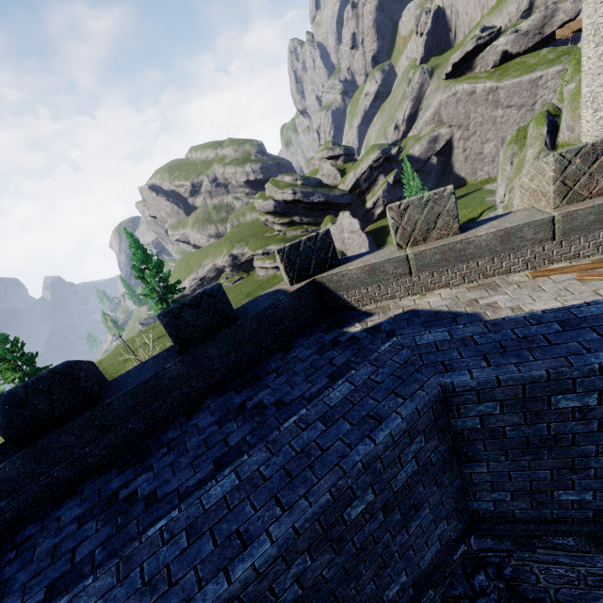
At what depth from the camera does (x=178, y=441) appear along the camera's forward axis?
535cm

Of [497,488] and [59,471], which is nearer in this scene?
[497,488]

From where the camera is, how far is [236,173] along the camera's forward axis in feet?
251

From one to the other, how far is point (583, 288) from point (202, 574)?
672cm

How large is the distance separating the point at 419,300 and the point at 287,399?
365cm

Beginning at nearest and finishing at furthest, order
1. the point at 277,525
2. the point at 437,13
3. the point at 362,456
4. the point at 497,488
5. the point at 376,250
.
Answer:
the point at 277,525
the point at 362,456
the point at 497,488
the point at 376,250
the point at 437,13

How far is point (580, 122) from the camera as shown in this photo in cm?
2069

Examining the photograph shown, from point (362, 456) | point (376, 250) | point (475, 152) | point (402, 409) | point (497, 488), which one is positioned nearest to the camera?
point (362, 456)

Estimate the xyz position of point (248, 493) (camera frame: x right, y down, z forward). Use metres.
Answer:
(-0.49, 1.76, 2.77)

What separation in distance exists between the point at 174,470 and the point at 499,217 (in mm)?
7952

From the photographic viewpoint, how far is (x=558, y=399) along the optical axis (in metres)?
2.97

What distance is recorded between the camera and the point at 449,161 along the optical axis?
6278cm

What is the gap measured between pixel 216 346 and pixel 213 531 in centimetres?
389

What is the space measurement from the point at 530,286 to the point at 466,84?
6576 cm

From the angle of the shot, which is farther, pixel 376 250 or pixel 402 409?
pixel 376 250

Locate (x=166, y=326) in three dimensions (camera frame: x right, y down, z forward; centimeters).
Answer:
(-259, 48, 578)

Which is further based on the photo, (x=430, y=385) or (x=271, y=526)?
(x=430, y=385)

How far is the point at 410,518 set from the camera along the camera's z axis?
128 inches

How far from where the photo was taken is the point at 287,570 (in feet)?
8.01

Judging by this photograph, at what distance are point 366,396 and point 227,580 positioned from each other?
195 cm

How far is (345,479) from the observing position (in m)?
2.62

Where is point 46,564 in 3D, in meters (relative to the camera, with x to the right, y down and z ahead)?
(-3.41, 3.52, 4.04)

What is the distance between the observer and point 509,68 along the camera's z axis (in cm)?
5056
